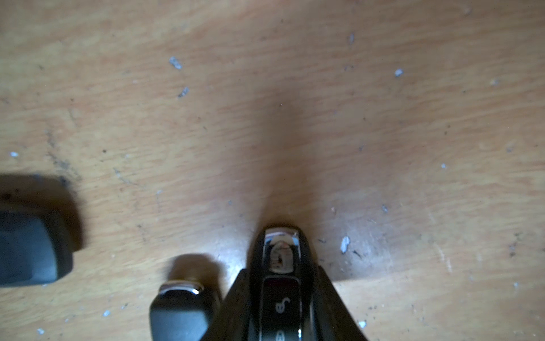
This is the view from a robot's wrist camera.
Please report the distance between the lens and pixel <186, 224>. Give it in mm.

About 95 mm.

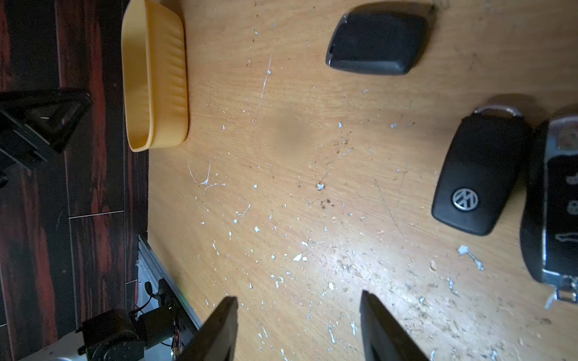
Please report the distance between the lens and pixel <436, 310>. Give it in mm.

About 152 mm.

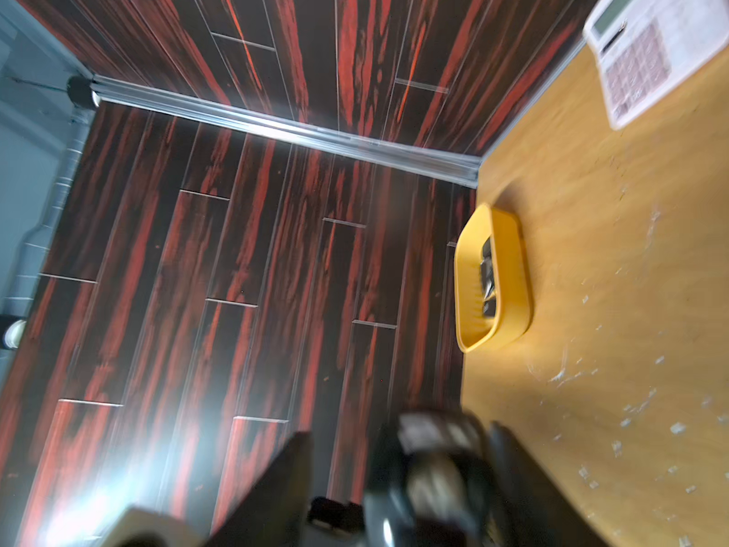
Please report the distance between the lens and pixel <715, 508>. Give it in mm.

About 203 mm.

